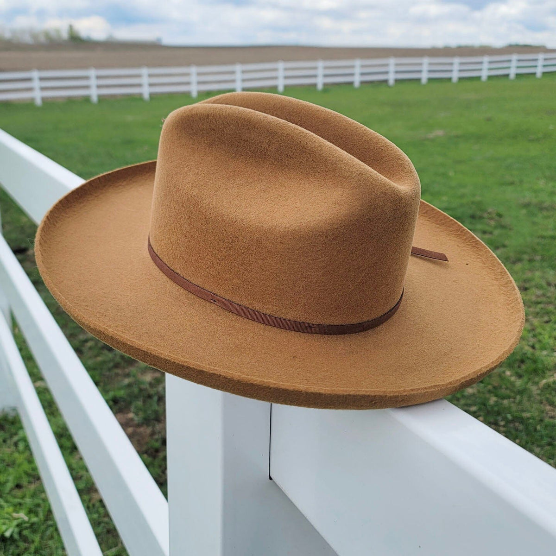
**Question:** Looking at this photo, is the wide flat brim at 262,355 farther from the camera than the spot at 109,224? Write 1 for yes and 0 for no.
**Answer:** 0

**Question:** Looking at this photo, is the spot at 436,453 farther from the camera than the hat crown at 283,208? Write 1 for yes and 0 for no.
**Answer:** 0

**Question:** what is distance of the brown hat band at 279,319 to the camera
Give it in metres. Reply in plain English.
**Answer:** Roughly 0.605 metres.

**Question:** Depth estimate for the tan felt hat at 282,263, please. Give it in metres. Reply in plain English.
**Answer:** 0.591 metres, roughly.

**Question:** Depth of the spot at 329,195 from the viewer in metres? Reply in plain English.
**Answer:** Estimated at 0.583 metres.

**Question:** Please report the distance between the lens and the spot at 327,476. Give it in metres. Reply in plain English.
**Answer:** 0.566 metres.

